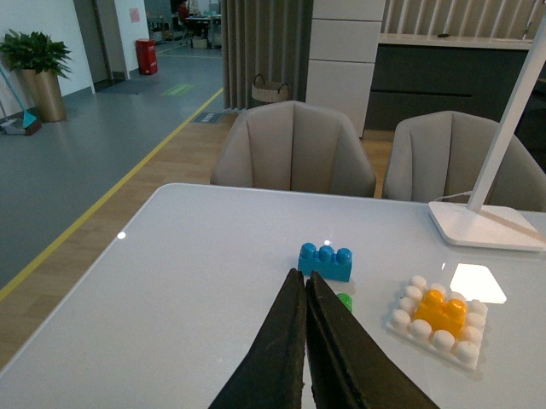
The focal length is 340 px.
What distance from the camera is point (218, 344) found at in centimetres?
49.8

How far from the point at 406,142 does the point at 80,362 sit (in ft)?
2.971

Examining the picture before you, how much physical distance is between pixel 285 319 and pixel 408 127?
3.307 feet

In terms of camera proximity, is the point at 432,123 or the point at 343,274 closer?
the point at 343,274

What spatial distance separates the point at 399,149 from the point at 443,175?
0.524 ft

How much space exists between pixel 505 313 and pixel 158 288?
1.927ft

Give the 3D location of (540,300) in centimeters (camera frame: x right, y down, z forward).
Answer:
(46.6, 15.8, 58.6)

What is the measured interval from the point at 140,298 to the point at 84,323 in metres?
0.088

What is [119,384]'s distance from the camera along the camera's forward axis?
44.2 centimetres

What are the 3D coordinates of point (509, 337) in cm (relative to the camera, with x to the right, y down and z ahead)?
(36.3, 19.6, 51.5)

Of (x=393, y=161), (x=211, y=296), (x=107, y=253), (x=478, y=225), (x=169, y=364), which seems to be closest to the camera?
(x=169, y=364)

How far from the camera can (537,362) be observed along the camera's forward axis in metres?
0.481

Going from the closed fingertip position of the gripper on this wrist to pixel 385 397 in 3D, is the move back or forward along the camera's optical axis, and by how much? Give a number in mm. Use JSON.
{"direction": "back", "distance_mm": 44}

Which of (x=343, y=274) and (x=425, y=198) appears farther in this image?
(x=425, y=198)

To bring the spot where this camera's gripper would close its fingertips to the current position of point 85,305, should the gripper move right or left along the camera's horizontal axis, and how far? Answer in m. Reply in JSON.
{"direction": "left", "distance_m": 0.315}

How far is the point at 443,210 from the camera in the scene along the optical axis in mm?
806

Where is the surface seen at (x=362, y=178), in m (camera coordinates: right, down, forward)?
(0.249, -0.086, 0.942)

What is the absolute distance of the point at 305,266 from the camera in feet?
1.983

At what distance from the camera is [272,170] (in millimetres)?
1016

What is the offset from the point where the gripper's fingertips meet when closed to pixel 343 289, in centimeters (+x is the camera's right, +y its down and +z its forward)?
(11.6, 11.9, 49.6)

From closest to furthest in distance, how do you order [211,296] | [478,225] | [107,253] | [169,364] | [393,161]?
[169,364], [211,296], [107,253], [478,225], [393,161]

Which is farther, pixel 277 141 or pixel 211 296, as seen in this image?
pixel 277 141

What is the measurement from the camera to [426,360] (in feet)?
1.563

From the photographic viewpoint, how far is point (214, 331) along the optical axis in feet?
1.697

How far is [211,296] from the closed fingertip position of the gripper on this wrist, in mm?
509

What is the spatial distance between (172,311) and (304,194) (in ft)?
1.583

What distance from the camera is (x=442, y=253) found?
2.321ft
